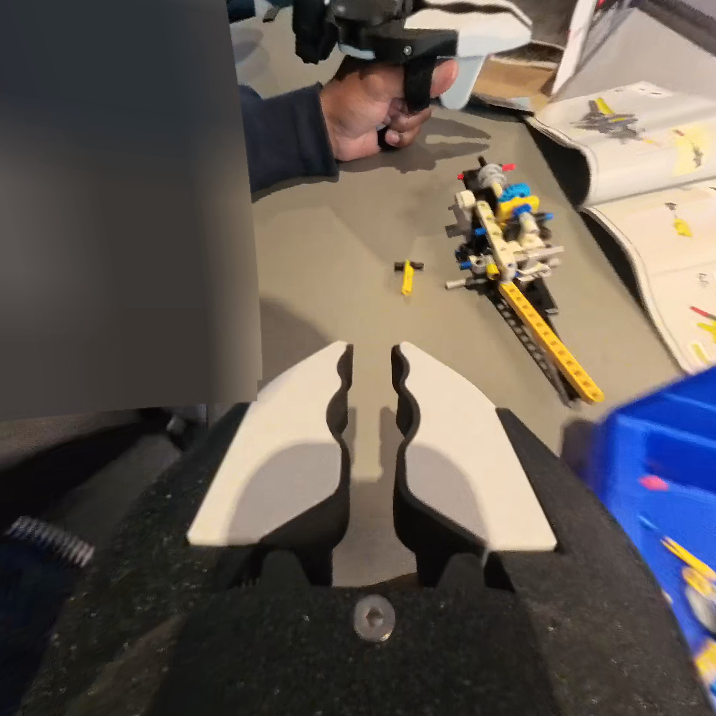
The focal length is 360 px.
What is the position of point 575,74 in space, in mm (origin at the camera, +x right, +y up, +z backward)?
(240, 309, -391)

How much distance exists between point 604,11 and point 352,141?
0.293 m

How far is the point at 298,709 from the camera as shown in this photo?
4.1 cm

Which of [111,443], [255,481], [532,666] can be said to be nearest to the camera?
[532,666]

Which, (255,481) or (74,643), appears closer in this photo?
(74,643)

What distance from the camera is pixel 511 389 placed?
0.236 m

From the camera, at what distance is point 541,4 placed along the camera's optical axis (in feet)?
1.313

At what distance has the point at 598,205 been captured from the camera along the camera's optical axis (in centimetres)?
28.9

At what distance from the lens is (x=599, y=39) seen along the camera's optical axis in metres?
0.396

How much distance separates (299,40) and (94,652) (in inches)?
15.75

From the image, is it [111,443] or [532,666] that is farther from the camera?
[111,443]

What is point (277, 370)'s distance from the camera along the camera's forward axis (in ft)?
0.907

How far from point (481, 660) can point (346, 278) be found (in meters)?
0.288

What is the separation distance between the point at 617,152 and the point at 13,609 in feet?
1.462

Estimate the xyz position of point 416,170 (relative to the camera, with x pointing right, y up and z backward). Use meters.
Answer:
(0.060, 0.187, -0.364)

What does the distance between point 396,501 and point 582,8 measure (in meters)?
0.464

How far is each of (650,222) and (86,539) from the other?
1.343 ft

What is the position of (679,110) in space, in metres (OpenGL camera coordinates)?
(0.273, 0.207, -0.296)

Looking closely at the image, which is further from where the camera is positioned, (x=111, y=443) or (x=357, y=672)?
(x=111, y=443)

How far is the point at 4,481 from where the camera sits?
16.1cm

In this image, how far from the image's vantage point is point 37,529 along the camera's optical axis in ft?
0.538

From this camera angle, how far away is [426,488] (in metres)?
0.072

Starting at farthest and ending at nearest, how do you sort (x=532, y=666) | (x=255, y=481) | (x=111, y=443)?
(x=111, y=443), (x=255, y=481), (x=532, y=666)
